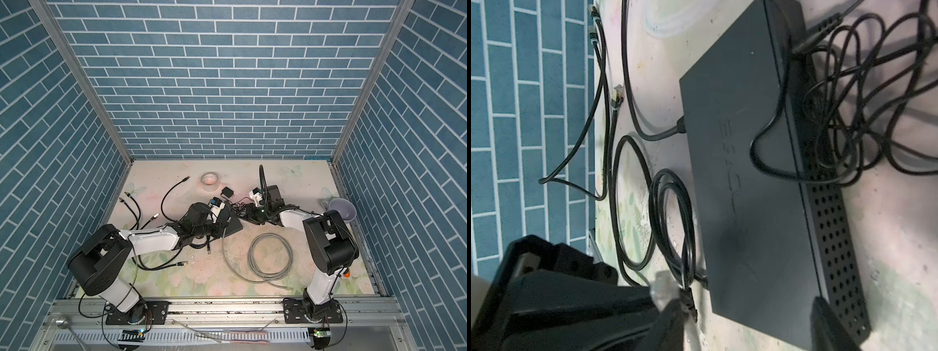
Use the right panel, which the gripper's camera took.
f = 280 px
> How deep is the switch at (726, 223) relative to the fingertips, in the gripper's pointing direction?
7.5 cm
